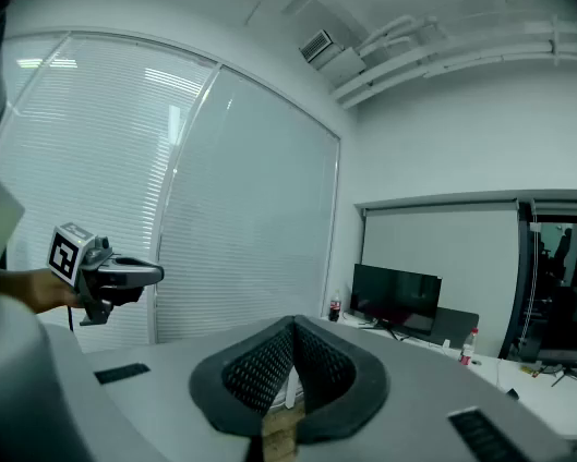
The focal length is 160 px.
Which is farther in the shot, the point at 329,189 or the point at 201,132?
the point at 329,189

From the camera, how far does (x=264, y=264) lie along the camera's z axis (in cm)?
94.5

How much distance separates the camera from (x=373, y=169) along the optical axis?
125.4 cm

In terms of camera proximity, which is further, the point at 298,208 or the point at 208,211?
the point at 298,208

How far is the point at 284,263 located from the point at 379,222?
34.72 inches

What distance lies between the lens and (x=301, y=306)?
1.104 metres

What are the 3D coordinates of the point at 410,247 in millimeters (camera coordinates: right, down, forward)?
(900, 115, 1033)

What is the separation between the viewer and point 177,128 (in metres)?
0.667

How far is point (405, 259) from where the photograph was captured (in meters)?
1.051

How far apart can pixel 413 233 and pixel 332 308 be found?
0.820 m

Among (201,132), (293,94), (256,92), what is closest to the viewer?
(201,132)

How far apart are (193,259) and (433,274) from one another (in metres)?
1.453

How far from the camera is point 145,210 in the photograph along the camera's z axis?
1.990ft

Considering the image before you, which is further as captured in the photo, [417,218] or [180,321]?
[417,218]

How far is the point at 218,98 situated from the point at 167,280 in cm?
99.7

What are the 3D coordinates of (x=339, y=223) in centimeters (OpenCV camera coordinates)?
(42.2, -6.1, 131.8)

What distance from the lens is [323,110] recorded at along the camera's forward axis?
1.229m

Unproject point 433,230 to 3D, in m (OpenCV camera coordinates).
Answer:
(1.006, -0.018, 0.912)

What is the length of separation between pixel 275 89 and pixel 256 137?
0.431 m

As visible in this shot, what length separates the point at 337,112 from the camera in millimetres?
1338

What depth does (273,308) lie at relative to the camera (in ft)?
3.186

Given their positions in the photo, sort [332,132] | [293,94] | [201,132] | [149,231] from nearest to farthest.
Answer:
[149,231]
[201,132]
[293,94]
[332,132]

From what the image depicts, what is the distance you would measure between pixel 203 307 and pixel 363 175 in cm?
150.8
